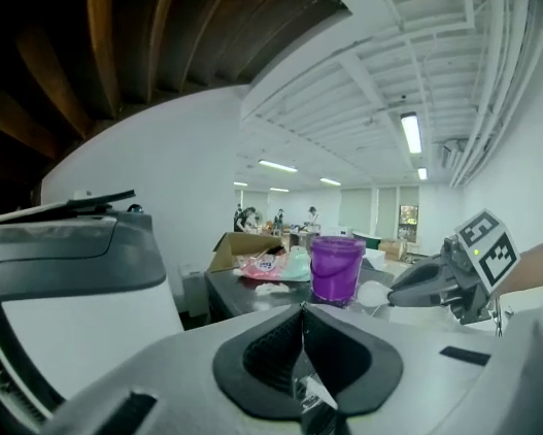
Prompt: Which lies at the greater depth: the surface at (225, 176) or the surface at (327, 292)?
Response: surface at (225, 176)

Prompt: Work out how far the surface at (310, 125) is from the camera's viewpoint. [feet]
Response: 8.0

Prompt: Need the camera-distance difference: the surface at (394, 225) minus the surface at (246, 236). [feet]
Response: 10.3

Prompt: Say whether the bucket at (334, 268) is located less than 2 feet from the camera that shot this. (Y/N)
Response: Y

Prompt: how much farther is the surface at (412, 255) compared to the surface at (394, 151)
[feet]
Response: 4.0

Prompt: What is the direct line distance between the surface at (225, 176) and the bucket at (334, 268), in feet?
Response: 4.8

